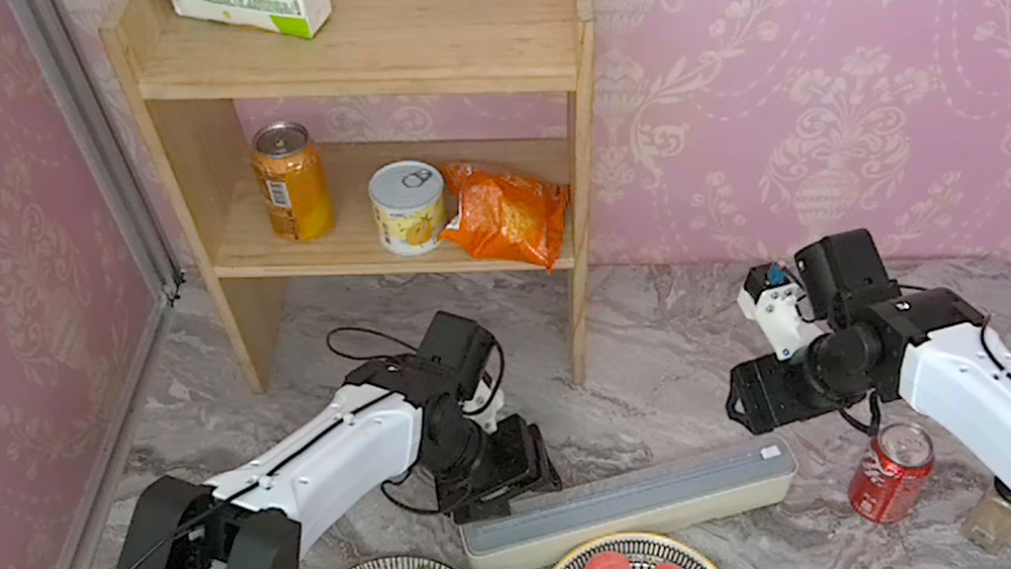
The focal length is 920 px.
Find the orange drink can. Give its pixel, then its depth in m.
(293, 174), 0.886 m
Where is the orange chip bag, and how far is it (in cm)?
(494, 218), 92.2 cm
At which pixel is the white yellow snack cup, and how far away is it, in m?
(408, 195), 0.925 m
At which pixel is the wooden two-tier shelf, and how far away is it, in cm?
(485, 30), 83.4 cm
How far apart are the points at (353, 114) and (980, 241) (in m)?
0.833
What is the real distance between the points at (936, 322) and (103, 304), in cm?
94.9
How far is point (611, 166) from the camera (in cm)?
113.7
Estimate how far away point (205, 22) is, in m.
0.831
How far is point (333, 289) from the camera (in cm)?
121.9
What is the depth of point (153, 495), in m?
0.515
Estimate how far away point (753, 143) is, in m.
1.103
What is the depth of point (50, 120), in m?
1.020
